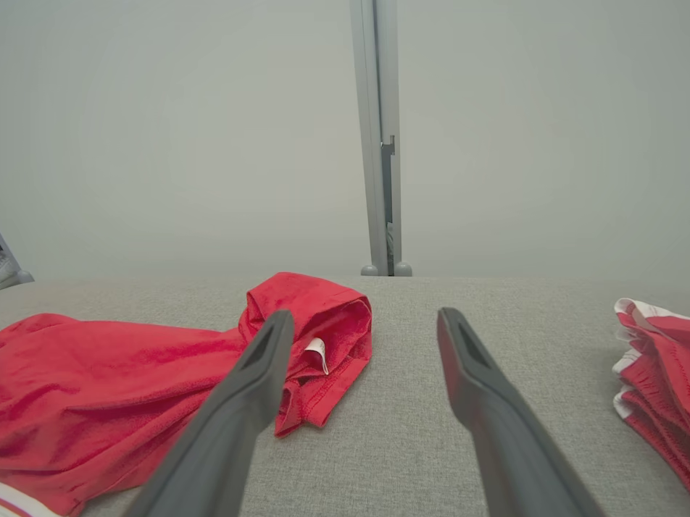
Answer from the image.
Given the spot at (662, 297) and the spot at (282, 229), return the one closer to the camera.
(A) the spot at (282, 229)
(B) the spot at (662, 297)
Answer:
(B)
Can you tell me which is farther away, the spot at (243, 242) or the spot at (429, 282)?
(A) the spot at (243, 242)
(B) the spot at (429, 282)
Answer:
(A)
The spot at (585, 106) further away than the spot at (202, 325)?
(A) No
(B) Yes
Answer:
(B)
How far from the spot at (429, 282) is the spot at (464, 289)?
(A) 0.356 meters
(B) 0.179 meters
(C) 0.090 meters
(D) 0.045 meters
Answer:
(D)
How far are the spot at (243, 242) and the spot at (202, 325) from each other?
(A) 0.324 meters
(B) 0.458 meters
Answer:
(B)
How far off is the spot at (662, 297) from the spot at (585, 106)?
(A) 0.365 meters
(B) 1.087 meters
(C) 0.630 meters
(D) 1.876 meters
Answer:
(A)
